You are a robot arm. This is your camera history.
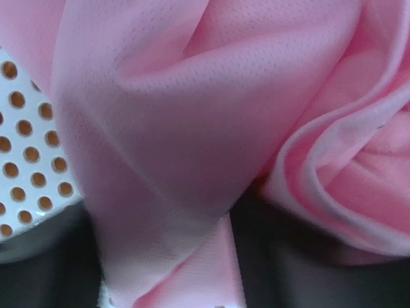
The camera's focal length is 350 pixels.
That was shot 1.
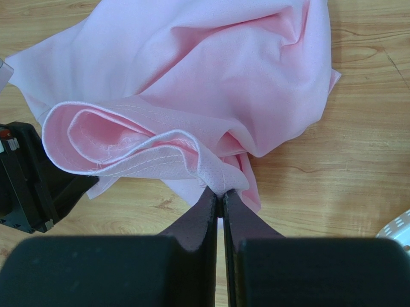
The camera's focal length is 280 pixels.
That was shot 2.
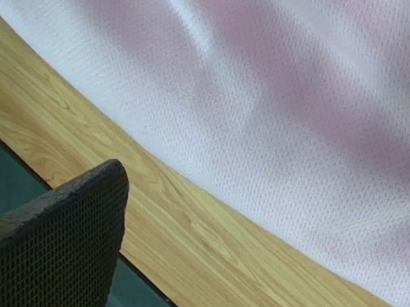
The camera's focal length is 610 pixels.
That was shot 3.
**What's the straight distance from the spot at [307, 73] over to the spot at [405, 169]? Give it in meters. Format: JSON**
{"result_m": 0.038}

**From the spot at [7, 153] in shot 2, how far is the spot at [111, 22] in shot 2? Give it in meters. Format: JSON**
{"result_m": 0.176}

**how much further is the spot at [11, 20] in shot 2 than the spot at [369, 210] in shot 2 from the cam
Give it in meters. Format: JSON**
{"result_m": 0.138}

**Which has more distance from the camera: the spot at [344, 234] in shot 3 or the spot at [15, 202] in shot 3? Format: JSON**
{"result": "spot at [15, 202] in shot 3"}

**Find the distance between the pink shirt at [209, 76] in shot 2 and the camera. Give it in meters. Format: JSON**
{"result_m": 0.271}

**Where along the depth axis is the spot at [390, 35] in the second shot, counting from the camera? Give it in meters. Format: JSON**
{"result_m": 0.237}

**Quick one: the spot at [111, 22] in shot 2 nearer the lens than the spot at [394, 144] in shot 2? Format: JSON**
{"result": false}

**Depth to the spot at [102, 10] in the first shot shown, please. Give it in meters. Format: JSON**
{"result_m": 0.089}

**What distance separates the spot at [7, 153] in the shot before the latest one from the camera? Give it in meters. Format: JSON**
{"result_m": 0.221}

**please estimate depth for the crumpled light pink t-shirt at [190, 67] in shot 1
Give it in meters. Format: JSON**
{"result_m": 0.096}

